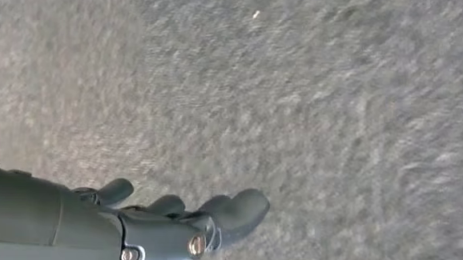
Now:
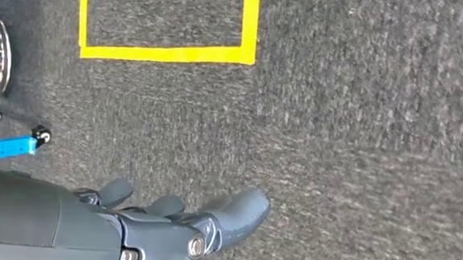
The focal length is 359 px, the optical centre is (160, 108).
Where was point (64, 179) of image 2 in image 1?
hidden
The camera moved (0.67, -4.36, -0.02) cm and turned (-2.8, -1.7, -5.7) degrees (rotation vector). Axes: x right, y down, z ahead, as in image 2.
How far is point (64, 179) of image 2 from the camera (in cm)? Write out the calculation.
Match in image 1: hidden, so can't triangulate
Depth ≈ 133.6 cm
